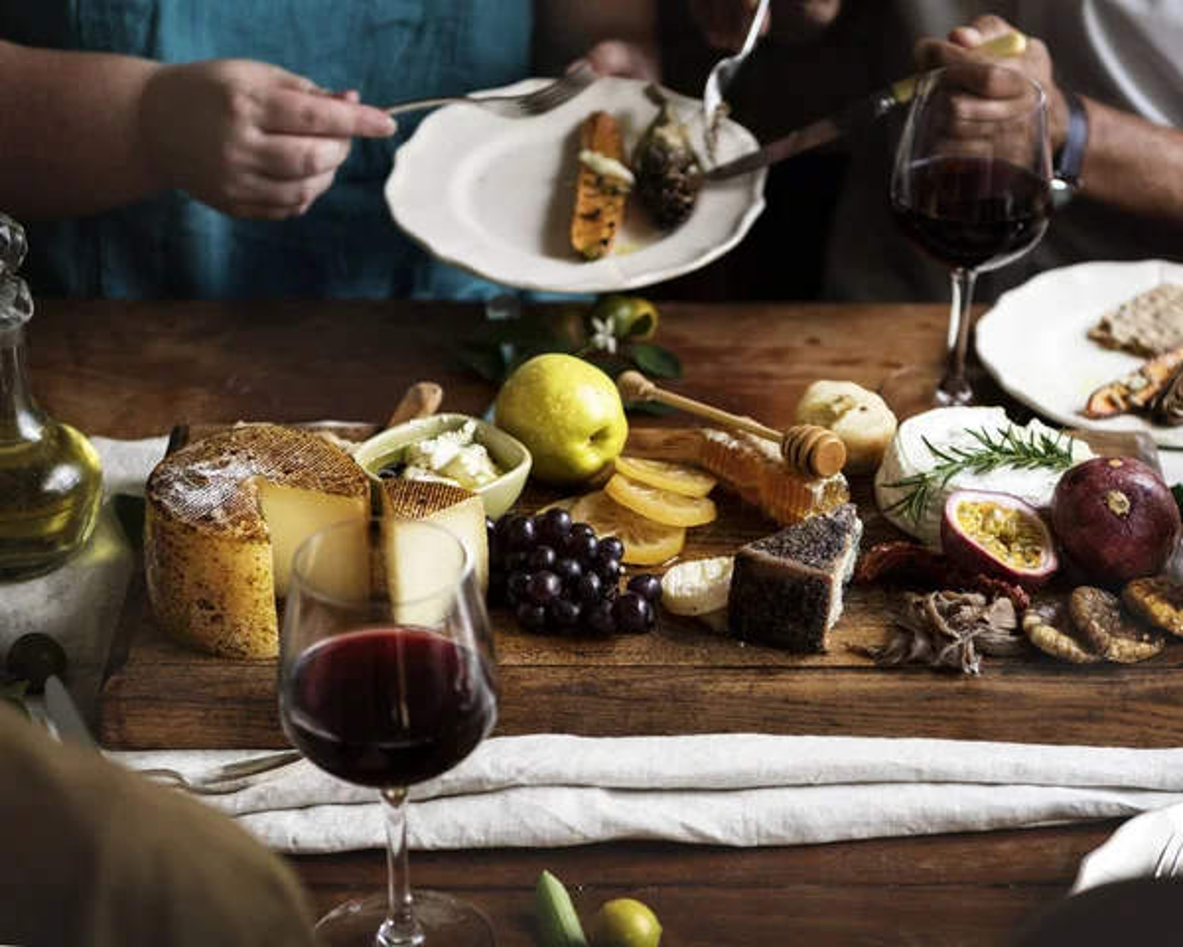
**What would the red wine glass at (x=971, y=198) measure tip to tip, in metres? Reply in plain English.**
A ruler laid along the red wine glass at (x=971, y=198) would read about 0.211m.

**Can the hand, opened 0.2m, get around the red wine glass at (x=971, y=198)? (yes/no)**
yes

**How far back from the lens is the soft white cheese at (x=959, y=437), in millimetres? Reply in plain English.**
The soft white cheese at (x=959, y=437) is at a depth of 1260mm.

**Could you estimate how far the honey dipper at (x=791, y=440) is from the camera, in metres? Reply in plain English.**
The distance from the camera to the honey dipper at (x=791, y=440) is 1.233m.

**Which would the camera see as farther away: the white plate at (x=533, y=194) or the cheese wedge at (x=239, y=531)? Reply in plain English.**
Ranking the white plate at (x=533, y=194) and the cheese wedge at (x=239, y=531) by depth, the farther comes out as the white plate.

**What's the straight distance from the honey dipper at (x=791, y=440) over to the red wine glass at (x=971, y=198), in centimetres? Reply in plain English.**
The actual distance between the honey dipper at (x=791, y=440) and the red wine glass at (x=971, y=198) is close to 22.4cm.

